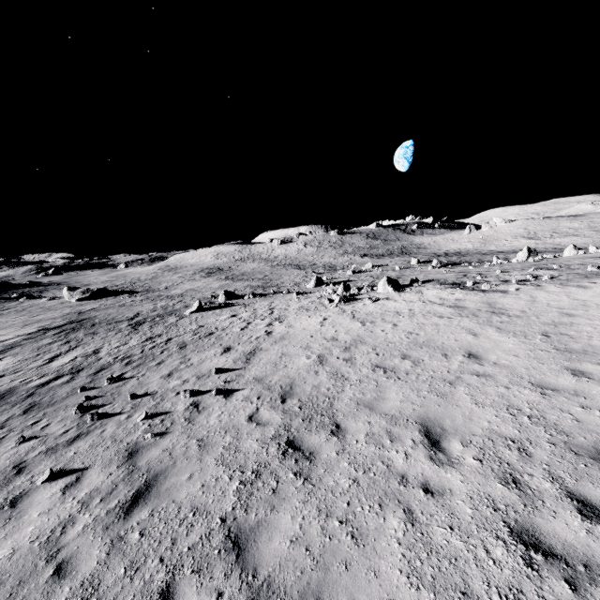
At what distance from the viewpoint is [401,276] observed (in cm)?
3303

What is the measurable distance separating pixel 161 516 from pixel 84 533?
128 centimetres

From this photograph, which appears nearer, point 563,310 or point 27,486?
point 27,486

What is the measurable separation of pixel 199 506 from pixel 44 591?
218 centimetres

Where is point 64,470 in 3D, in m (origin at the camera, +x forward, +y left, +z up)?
(7.02, 5.52, -3.98)

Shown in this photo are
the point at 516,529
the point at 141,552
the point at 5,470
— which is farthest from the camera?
the point at 5,470

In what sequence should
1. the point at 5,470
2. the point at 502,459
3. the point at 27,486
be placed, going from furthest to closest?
the point at 5,470
the point at 27,486
the point at 502,459

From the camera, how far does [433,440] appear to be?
5.95 m

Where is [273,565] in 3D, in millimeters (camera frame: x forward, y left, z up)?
(4133, 368, -3661)

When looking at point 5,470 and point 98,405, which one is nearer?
point 5,470

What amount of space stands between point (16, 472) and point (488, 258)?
53.9m

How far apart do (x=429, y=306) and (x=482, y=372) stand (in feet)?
24.5

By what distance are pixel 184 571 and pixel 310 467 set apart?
2.50m

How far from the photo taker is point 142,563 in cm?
446

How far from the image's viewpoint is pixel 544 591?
132 inches

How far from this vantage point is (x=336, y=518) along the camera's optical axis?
15.3 feet

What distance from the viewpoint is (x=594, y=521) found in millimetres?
3951

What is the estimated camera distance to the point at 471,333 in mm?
10562

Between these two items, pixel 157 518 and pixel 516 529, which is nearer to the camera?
pixel 516 529

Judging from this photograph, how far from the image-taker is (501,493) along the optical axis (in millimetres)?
4574

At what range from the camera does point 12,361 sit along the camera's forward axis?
18.9 metres

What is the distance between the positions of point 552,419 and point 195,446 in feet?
24.8

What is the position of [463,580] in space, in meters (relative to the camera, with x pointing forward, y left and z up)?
(3.60, -1.96, -3.37)
